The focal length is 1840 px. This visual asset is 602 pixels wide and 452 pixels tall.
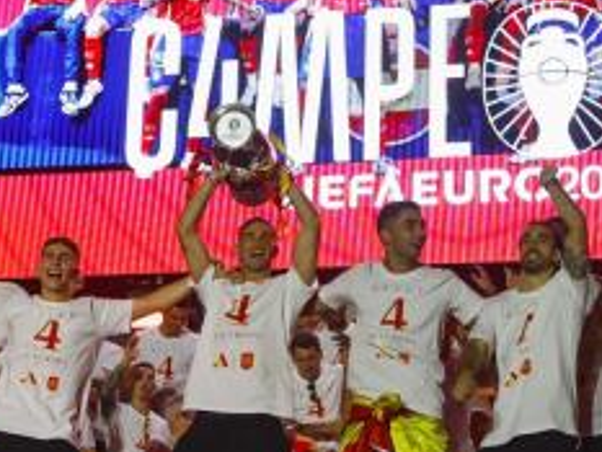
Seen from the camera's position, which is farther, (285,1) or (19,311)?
(285,1)

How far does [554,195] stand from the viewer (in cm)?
769

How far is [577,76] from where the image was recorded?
11.7 m

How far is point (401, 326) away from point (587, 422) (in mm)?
930

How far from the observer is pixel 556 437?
759cm

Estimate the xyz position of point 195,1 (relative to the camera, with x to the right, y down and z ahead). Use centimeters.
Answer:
(-72, -154, 1259)

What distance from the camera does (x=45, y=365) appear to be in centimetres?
773

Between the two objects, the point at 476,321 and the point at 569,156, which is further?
the point at 569,156

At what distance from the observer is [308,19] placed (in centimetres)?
1232

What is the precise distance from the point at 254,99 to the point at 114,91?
1.01 metres

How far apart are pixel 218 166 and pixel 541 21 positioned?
14.4ft

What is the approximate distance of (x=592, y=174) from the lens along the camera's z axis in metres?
11.7

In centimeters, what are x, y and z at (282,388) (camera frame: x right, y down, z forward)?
(-7, 67, 759)

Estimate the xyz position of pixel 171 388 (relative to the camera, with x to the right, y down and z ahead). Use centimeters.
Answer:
(-67, 85, 965)

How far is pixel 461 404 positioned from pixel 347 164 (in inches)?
147

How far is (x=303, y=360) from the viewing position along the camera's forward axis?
905 cm

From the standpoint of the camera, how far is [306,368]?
9087mm

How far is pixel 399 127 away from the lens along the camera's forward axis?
39.5 feet

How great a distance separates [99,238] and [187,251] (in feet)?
15.0

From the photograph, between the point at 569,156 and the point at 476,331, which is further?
the point at 569,156

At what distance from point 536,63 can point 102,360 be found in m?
3.64
